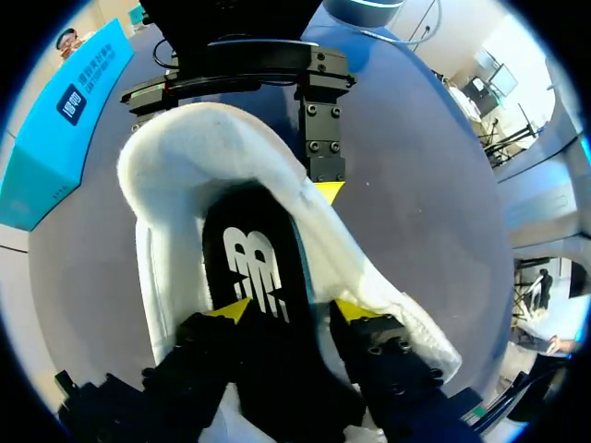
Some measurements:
### Tell me if the surface at 393,142 is nearer to the camera than 88 mm. Yes or no?
No

### Tell me if the surface at 359,160 is nearer to the camera than 200 mm. Yes or no?
Yes

### Tell me if the surface at 382,170 is nearer to the camera than 100 mm. Yes or no?
No

### Tell me if the surface at 417,109 is nearer to the camera than 460 mm. Yes or no?
Yes

### Tell me if the surface at 337,202 is nearer to the camera than 66 mm. Yes or no?
No

### Tell me if the surface at 166,101 is nearer to the camera than 50 mm. Yes or no?
No

### Find the distance between the surface at 410,234 and the camera. [millimetres] No need to be exact. Just the number.
159

